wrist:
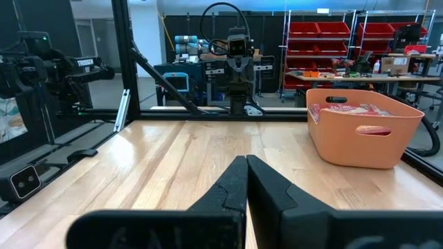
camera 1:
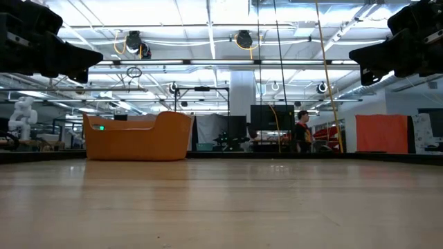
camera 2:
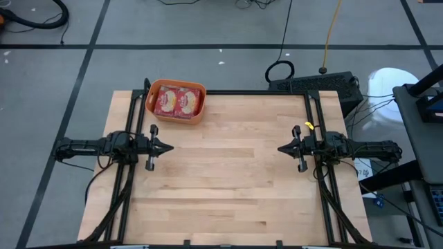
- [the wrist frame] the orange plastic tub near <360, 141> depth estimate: 0.4m
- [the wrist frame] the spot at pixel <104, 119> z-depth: 0.8m
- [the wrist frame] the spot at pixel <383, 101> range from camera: 0.6m
